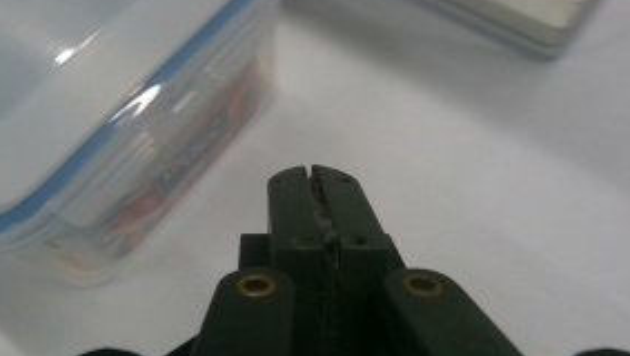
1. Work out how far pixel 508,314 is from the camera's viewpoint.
16.7 cm
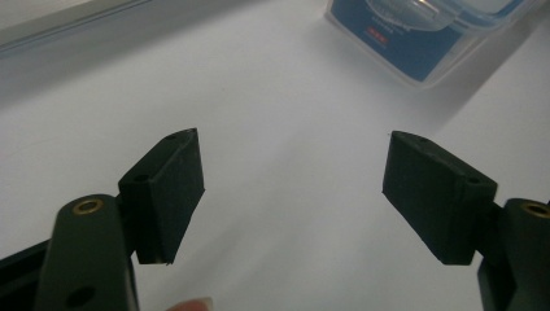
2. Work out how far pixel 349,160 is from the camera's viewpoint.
18.3 cm
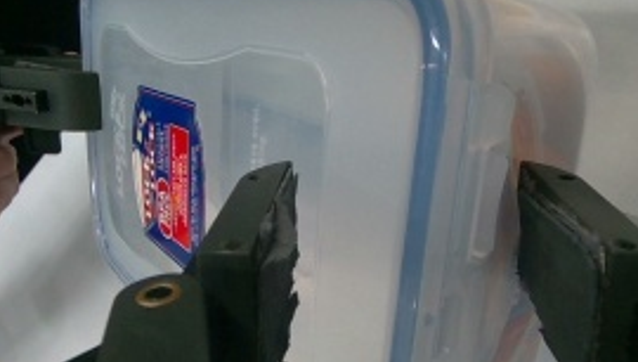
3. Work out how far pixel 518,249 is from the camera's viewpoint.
9.7 cm
